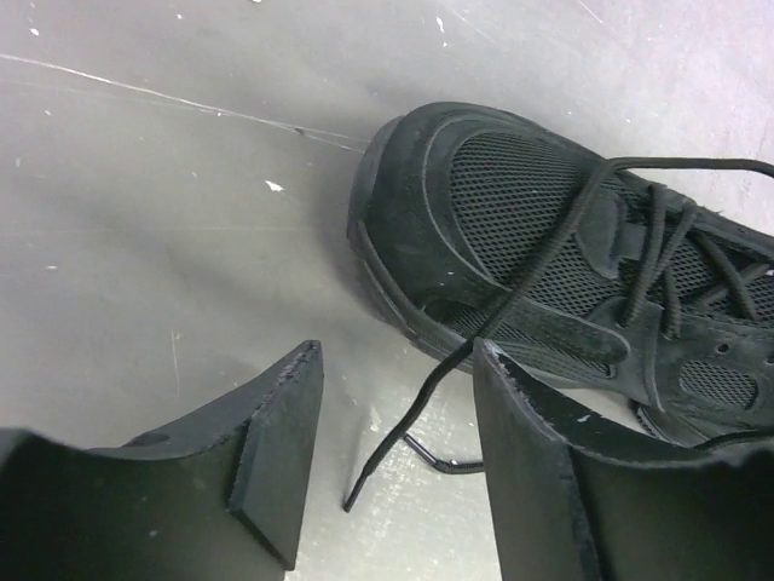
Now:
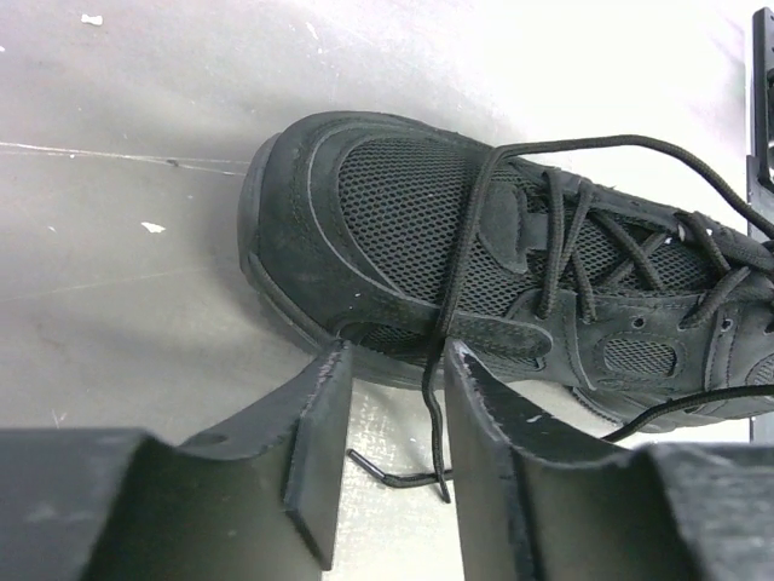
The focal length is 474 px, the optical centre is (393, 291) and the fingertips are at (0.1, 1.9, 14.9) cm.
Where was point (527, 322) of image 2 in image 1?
[608, 328]
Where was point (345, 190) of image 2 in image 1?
[456, 175]
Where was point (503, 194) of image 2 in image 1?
[605, 201]
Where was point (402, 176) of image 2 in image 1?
[510, 169]
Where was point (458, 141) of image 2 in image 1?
[567, 145]
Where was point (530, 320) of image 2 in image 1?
[610, 326]
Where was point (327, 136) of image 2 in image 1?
[447, 123]
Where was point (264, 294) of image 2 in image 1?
[363, 260]
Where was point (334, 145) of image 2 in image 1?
[452, 133]
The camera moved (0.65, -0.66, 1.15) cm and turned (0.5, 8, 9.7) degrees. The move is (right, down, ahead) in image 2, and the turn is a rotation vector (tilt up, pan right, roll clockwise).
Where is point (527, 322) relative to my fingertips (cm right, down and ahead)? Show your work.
Same point in image 1: (608, 328)
Lens distortion: small
Without the rotation = (608, 328) rotated by (-0.5, -8, -9.7) degrees = (536, 301)
Parallax in y = 301 − 322 = -21 px
Pixels from centre = 301 − 291 = 10 px
Depth = (focal length × move down − pixels from centre × move ahead) ÷ parallax = (474 × (-0.66) − 10 × 1.15) ÷ (-21) = (-312.84 − 11.5) ÷ (-21) = -324.34 ÷ (-21) = 15.4 cm
Right of the camera = (x − centre x) × depth ÷ focal length = (527 − 393) × 15.4 ÷ 474 = 4.4 cm
Down from the camera = (y − centre y) × depth ÷ focal length = (322 − 291) × 15.4 ÷ 474 = 1.0 cm
From the fingertips = (right, down, depth) − fingertips = (4.4, 1.0, 15.4) − (0.1, 1.9, 14.9) = (4.3, -0.9, 0.5) cm
Between the fingers? maybe
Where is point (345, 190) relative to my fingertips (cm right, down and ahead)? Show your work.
Same point in image 1: (456, 175)
Lens distortion: small
Without the rotation = (456, 175) rotated by (-0.5, -8, -9.7) degrees = (370, 177)
Parallax in x = 370 − 345 = 25 px
Pixels from centre = 370 − 393 = -23 px
Depth = (focal length × move right − pixels from centre × move ahead) ÷ parallax = (474 × 0.65 − (-23) × 1.15) ÷ 25 = (308.1 − (-26.45)) ÷ 25 = 334.55 ÷ 25 = 13.4 cm
Right of the camera = (x − centre x) × depth ÷ focal length = (345 − 393) × 13.4 ÷ 474 = -1.4 cm
Down from the camera = (y − centre y) × depth ÷ focal length = (190 − 291) × 13.4 ÷ 474 = -2.9 cm
From the fingertips = (right, down, depth) − fingertips = (-1.4, -2.9, 13.4) − (0.1, 1.9, 14.9) = (-1.5, -4.8, -1.5) cm
Between the fingers? no
